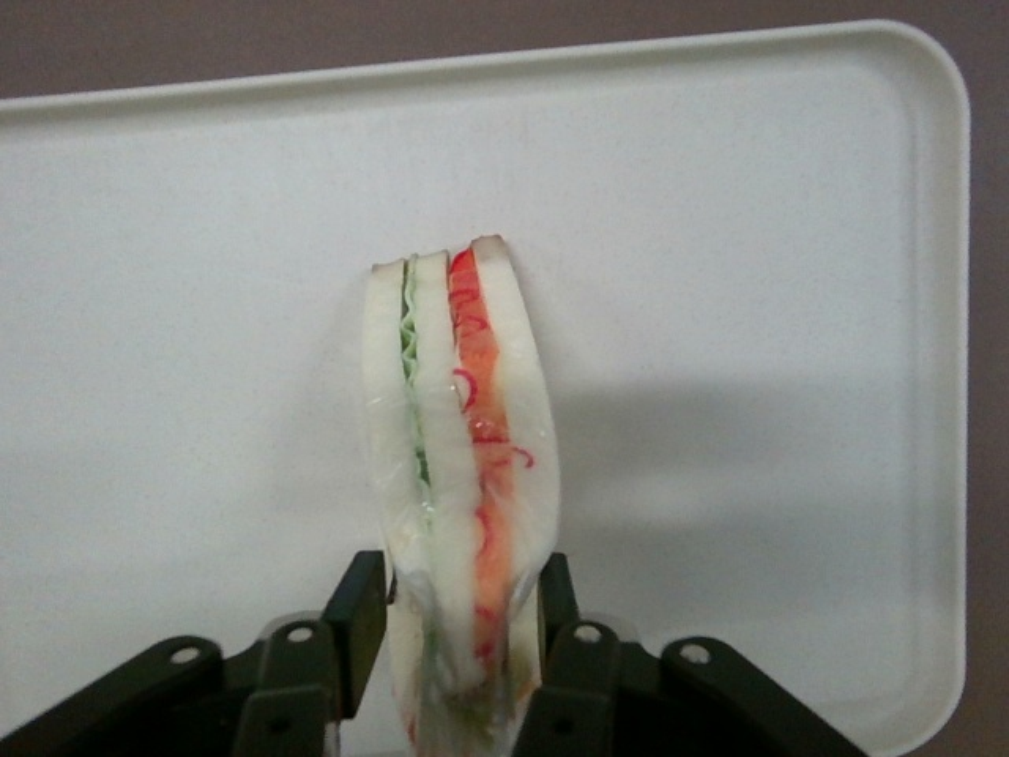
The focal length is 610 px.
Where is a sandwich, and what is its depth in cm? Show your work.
Pixel: (459, 410)
Opposite edges: (382, 508), (559, 489)
Size in pixels = √((559 - 382)² + (508 - 489)²) = 178 px
Actual size ≈ 4.4 cm
Distance from the camera = focal length × actual size / size in pixels = 610 × 4.4 / 178 = 15.1 cm
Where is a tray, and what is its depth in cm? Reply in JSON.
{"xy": [759, 237], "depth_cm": 21.4}
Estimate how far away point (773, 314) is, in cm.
21.8
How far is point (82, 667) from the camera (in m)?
0.23
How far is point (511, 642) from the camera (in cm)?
14.3
